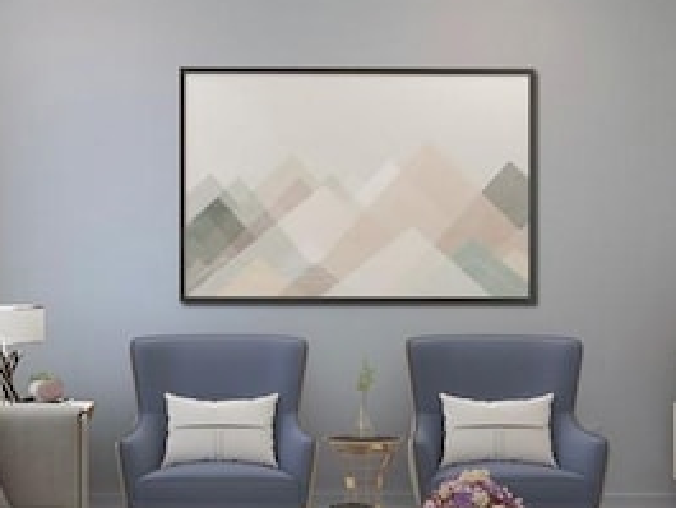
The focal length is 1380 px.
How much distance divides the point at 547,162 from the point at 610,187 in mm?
339

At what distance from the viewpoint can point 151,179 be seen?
6.73 meters

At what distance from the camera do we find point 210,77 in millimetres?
6736

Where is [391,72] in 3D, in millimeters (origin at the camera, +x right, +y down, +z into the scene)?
(258, -876, 6775)

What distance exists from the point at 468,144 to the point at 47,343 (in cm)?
228

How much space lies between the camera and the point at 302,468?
19.3 ft

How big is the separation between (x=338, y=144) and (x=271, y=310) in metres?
0.87

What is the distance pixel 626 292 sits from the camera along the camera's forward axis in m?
6.83

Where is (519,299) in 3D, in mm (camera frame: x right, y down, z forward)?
(888, 228, 6783)

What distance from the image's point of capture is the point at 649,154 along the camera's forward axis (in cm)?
685

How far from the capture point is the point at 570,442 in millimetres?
6047

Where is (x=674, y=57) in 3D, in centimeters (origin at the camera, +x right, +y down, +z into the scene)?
(164, -95, 686)

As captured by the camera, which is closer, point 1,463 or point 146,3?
point 1,463

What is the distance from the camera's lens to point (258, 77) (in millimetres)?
6747

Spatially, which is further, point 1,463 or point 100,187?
point 100,187

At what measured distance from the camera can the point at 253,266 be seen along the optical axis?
22.1ft

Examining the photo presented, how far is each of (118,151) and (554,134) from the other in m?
2.13

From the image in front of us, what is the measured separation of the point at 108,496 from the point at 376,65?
2.49 m

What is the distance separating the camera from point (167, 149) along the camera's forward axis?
6730 mm

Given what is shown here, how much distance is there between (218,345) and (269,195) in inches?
33.2
